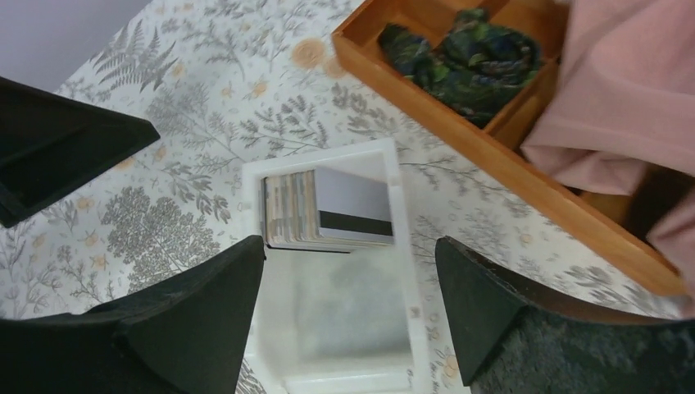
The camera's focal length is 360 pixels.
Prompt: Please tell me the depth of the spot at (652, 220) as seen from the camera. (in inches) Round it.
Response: It's 10 in away.

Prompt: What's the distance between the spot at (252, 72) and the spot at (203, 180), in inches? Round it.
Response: My estimate is 5 in.

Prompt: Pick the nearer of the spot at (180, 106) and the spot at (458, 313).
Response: The spot at (458, 313) is closer.

